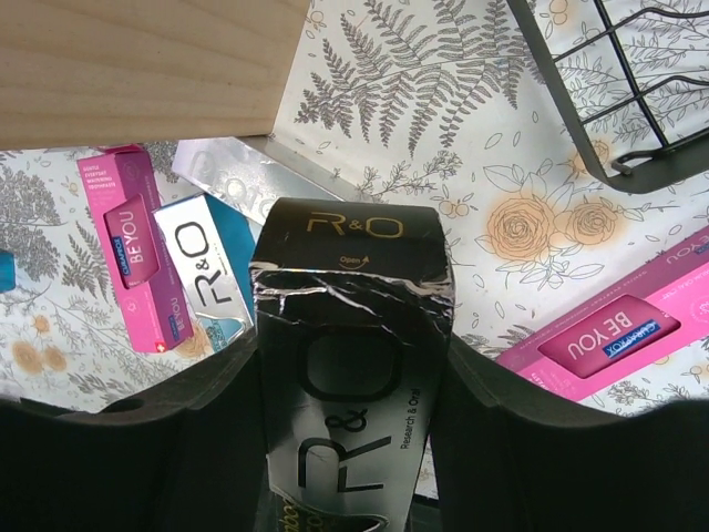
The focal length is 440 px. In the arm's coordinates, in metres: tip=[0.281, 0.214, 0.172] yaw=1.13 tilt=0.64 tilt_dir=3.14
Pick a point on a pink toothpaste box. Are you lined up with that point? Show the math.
Pink toothpaste box: at (654, 313)
Going straight down, the gripper lands at: (350, 326)
Offset right in the image ≈ 0.134 m
Offset up in the image ≈ -0.032 m (as if seen from straight overhead; perspective puts the point's pixel above the landing spot)
Image right, in the arm's axes = (cos(yaw), sin(yaw)) = (cos(1.13), sin(1.13)) = (0.427, 0.904)
Image up, in the arm's axes = (-sin(yaw), cos(yaw)) = (-0.904, 0.427)
Move = offset right × image right + offset up × image up = 0.134 × (0.427, 0.904) + (-0.032) × (-0.904, 0.427) = (0.086, 0.107) m
Target = tip + move = (0.281, 0.214) + (0.086, 0.107) = (0.367, 0.321) m
Distance to move = √(0.086² + 0.107²) = 0.137 m
Lined up (within 0.02 m)? 0.137 ≥ 0.02, so no
